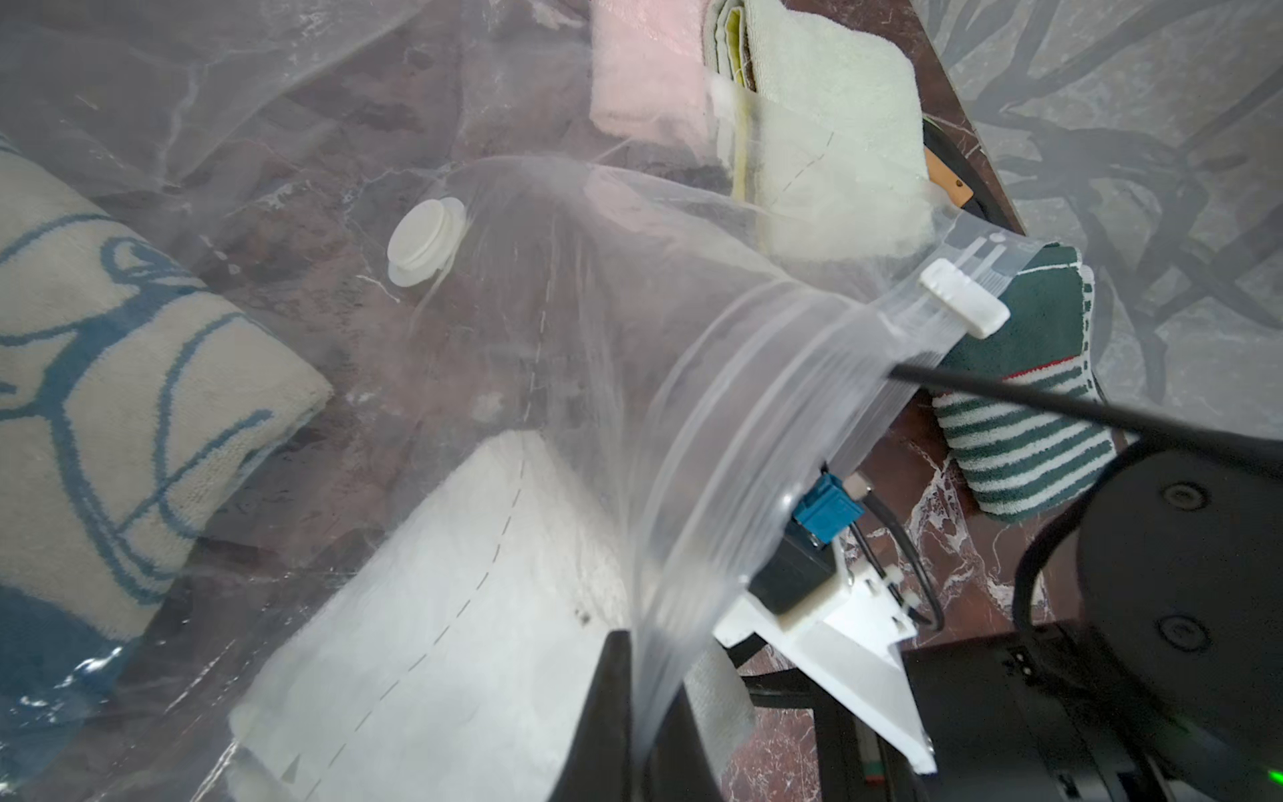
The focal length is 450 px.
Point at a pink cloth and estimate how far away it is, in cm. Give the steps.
Position in the image: (648, 35)
Edges: (593, 74), (705, 74)
Size in pixels = 705 − 593 = 112 px
Real size ≈ 8.3 cm
Depth = focal length × real size ÷ size in pixels = 450 × 8.3 ÷ 112 = 33.3 cm
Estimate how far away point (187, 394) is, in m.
0.191
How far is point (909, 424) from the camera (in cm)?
35.6
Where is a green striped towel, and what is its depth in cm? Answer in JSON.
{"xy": [1031, 458], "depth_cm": 33.6}
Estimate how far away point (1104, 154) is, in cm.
46.0
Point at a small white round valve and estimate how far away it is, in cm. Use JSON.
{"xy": [425, 240], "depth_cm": 27.0}
